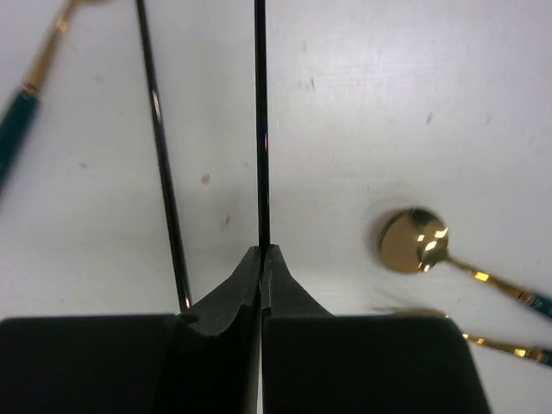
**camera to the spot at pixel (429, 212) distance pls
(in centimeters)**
18.3 centimeters

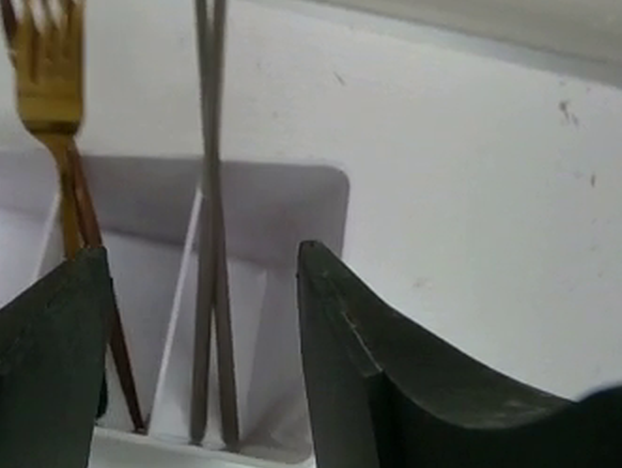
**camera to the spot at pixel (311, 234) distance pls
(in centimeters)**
26.3 centimeters

